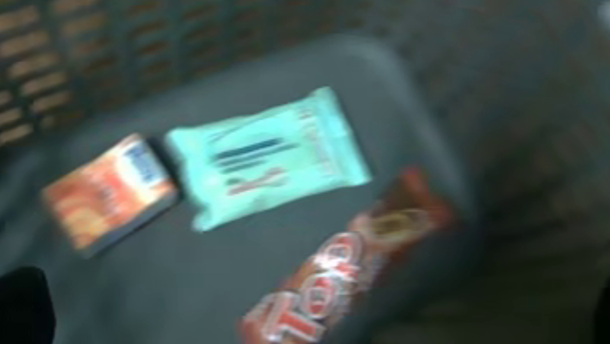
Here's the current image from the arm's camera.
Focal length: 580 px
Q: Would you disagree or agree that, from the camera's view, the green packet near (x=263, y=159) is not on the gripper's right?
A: agree
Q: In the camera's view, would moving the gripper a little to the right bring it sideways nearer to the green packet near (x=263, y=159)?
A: no
